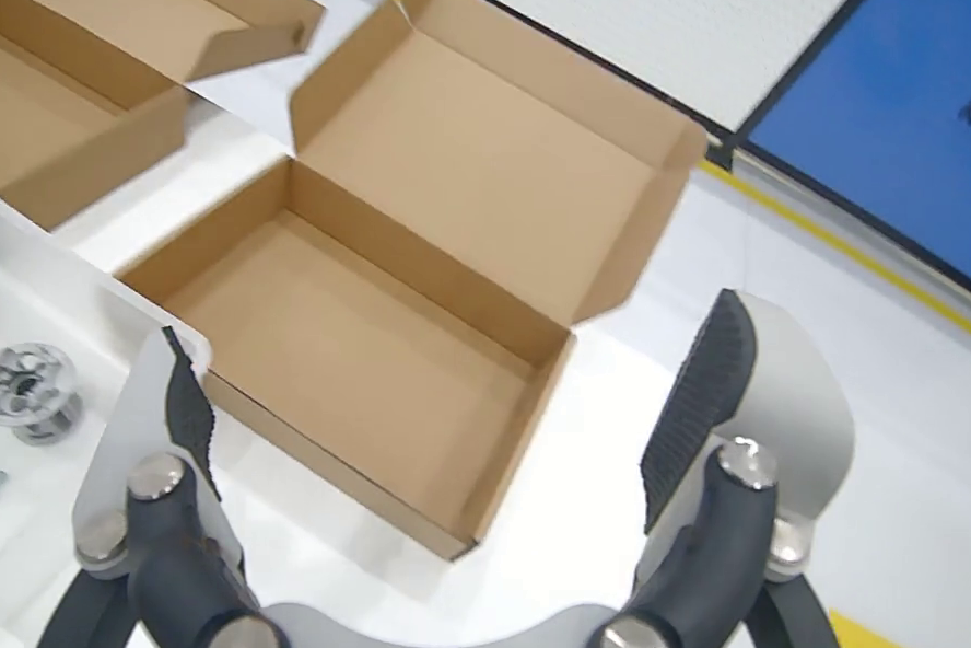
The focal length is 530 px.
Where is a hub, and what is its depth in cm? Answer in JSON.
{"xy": [26, 377], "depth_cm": 32.6}
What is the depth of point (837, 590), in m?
1.068
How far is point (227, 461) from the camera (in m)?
0.372
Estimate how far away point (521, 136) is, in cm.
51.5
